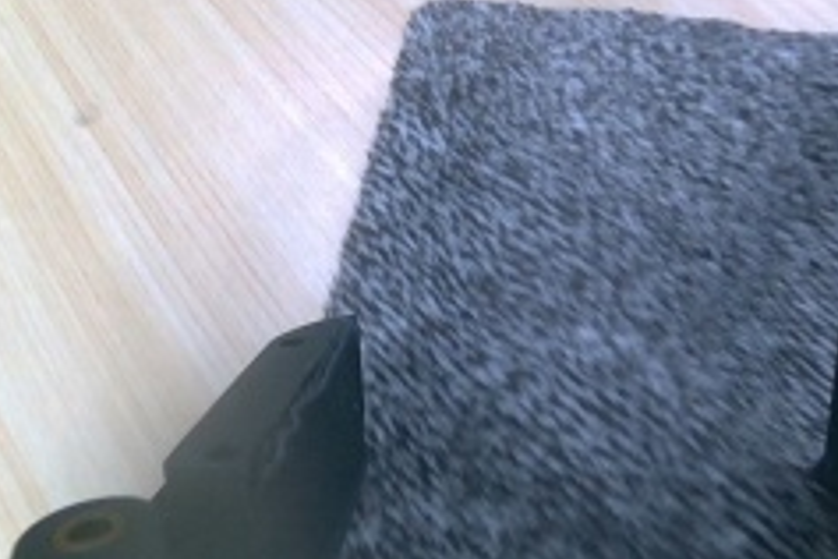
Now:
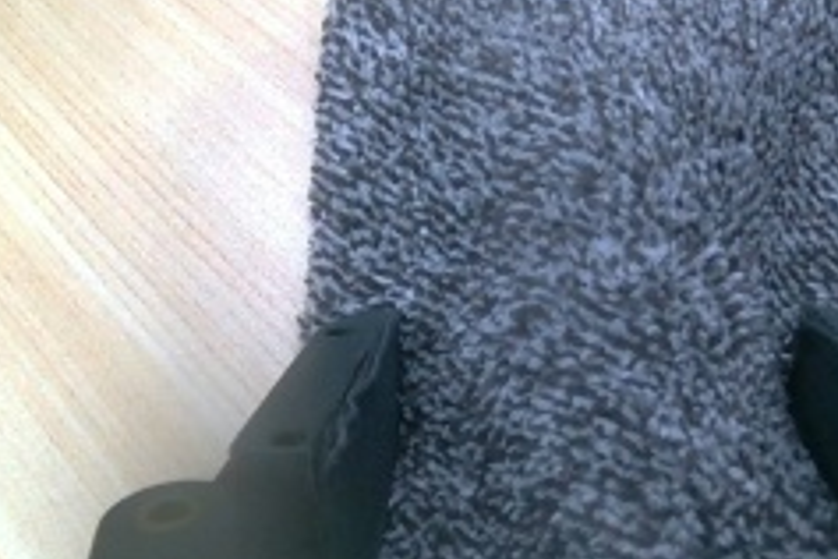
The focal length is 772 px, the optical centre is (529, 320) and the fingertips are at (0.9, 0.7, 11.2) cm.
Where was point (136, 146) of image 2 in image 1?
[216, 194]
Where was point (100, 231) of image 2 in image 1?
[179, 268]
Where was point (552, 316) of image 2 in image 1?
[540, 380]
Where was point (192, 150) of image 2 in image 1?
[260, 202]
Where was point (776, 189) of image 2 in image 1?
[753, 297]
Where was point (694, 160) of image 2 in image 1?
[664, 274]
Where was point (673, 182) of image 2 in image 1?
[645, 289]
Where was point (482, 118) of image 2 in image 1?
[498, 211]
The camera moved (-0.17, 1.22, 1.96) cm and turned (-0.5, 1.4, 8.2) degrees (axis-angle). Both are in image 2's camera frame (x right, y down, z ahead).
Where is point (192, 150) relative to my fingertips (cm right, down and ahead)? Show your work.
Match in image 1: (260, 202)
Lens distortion: small
Corrected for the turn = (260, 202) rotated by (0.5, -1.4, -8.2) degrees = (224, 235)
Disparity in y = 235 - 150 = 85 px
Pixels from centre = 235 - 320 = -85 px
Depth = (focal length * move down - pixels from centre * move ahead) / disparity = (772 * 1.22 - (-85) * 1.96) / 85 = (941.84 - (-166.6)) / 85 = 1108.44 / 85 = 13.0 cm
Right of the camera = (x - centre x) * depth / focal length = (192 - 529) * 13.0 / 772 = -5.7 cm
Down from the camera = (y - centre y) * depth / focal length = (150 - 320) * 13.0 / 772 = -2.9 cm
Offset = (right, down, depth) - fingertips = (-5.7, -2.9, 13.0) - (0.9, 0.7, 11.2) = (-6.6, -3.6, 1.8) cm
Between the fingers? no
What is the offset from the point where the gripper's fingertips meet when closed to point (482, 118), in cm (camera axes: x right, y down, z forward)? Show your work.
Match in image 1: (498, 211)
Lens distortion: small
Corrected for the turn = (498, 211) rotated by (0.5, -1.4, -8.2) degrees = (463, 211)
Disparity in y = 211 - 118 = 93 px
Pixels from centre = 211 - 320 = -109 px
Depth = (focal length * move down - pixels from centre * move ahead) / disparity = (772 * 1.22 - (-109) * 1.96) / 93 = (941.84 - (-213.64)) / 93 = 1155.48 / 93 = 12.4 cm
Right of the camera = (x - centre x) * depth / focal length = (482 - 529) * 12.4 / 772 = -0.8 cm
Down from the camera = (y - centre y) * depth / focal length = (118 - 320) * 12.4 / 772 = -3.2 cm
Offset = (right, down, depth) - fingertips = (-0.8, -3.2, 12.4) - (0.9, 0.7, 11.2) = (-1.7, -3.9, 1.2) cm
Between the fingers? no
